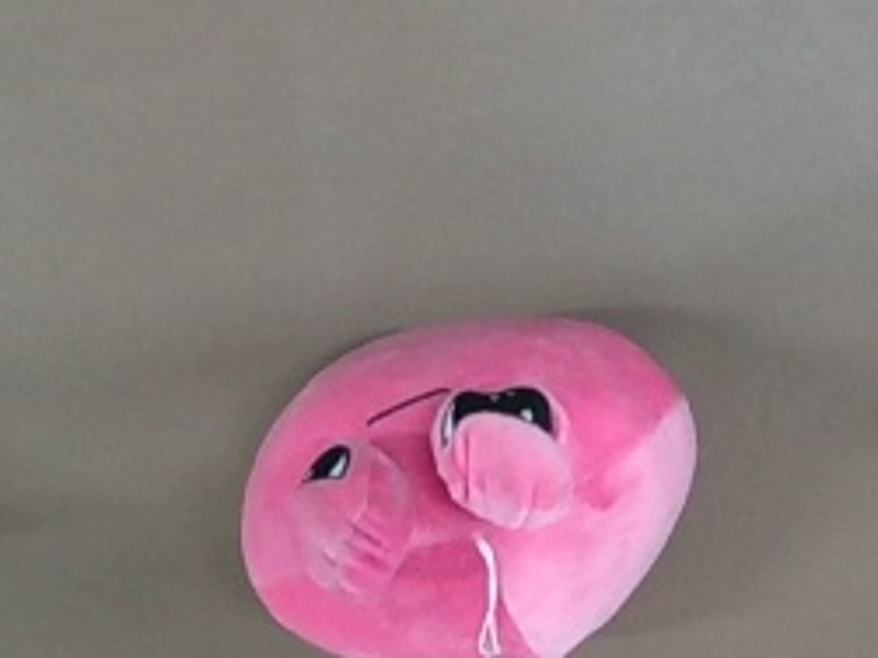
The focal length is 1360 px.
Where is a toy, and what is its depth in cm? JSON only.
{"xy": [466, 491], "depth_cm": 46.3}
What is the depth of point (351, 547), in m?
0.45
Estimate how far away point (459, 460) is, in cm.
46.2
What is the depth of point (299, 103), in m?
0.64
